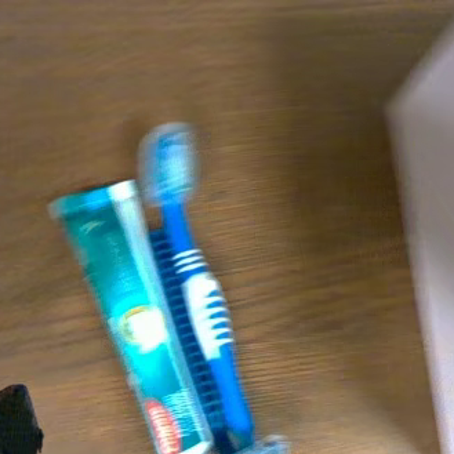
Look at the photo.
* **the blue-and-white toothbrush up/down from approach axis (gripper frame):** up by 19 mm
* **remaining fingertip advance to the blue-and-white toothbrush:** 128 mm
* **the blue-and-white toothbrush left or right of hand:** left
